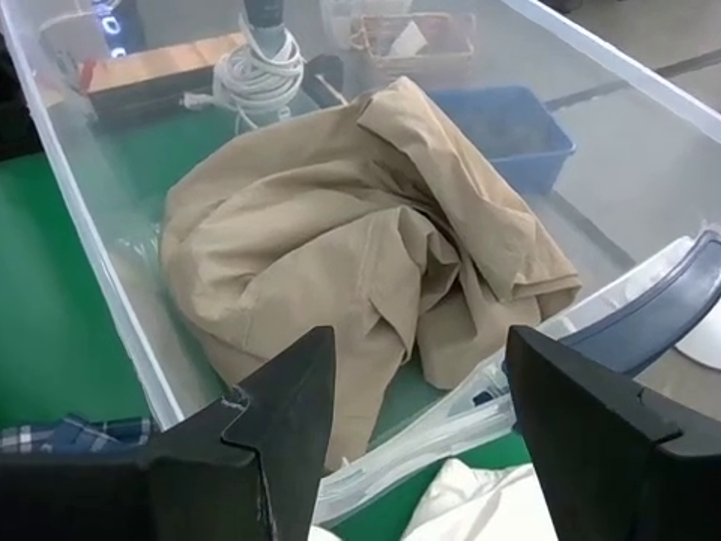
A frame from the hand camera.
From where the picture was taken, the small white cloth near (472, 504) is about 35.0cm away.
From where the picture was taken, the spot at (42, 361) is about 44.0cm away.
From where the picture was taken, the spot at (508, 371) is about 10.5cm away.
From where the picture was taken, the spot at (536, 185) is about 38.3cm away.
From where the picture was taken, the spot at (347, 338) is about 34.3cm away.
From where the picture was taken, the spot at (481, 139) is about 42.2cm away.
